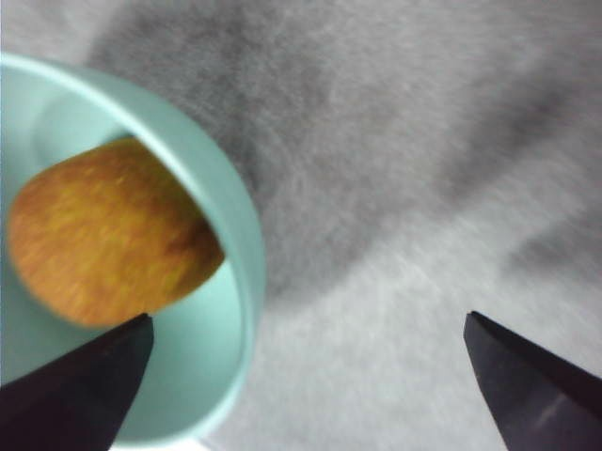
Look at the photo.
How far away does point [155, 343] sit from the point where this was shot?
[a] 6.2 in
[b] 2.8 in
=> a
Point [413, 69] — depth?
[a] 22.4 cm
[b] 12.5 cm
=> b
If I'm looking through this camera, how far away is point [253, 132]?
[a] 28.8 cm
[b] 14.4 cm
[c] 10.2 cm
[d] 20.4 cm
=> b
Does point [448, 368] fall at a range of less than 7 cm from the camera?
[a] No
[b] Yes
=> a
